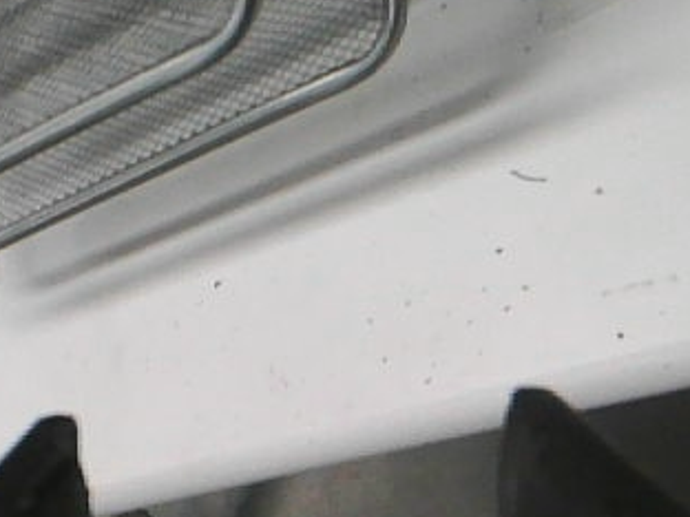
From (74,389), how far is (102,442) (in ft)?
0.083

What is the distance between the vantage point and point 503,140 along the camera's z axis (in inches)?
12.19

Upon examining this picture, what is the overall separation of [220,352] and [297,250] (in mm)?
45

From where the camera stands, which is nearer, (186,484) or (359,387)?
(359,387)

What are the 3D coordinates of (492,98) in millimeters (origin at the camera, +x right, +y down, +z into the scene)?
(42, -46, 314)

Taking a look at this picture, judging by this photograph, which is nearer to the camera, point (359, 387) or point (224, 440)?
point (359, 387)

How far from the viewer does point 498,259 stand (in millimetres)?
307

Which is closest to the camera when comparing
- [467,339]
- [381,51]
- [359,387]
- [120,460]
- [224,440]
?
[381,51]

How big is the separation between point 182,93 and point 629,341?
174 millimetres

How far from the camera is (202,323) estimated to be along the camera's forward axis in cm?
37.1

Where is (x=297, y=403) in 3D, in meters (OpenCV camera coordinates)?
(-0.015, 0.045, 0.343)

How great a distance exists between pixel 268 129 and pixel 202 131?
4.8cm

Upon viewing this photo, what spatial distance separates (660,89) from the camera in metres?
0.285

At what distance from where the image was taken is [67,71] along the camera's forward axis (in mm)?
428

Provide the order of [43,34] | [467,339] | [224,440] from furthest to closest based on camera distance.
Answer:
[43,34] → [224,440] → [467,339]

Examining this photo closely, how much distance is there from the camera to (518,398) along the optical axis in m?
0.115

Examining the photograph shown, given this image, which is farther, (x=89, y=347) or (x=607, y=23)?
(x=89, y=347)

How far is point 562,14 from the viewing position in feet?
0.995

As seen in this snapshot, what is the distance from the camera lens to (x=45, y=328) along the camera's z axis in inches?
16.61

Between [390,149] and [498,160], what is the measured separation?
0.123 feet

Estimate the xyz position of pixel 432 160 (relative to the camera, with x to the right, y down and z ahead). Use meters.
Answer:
(0.026, -0.029, 0.323)

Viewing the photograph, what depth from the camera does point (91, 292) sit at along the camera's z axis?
40.7 cm

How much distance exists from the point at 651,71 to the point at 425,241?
7.9 cm
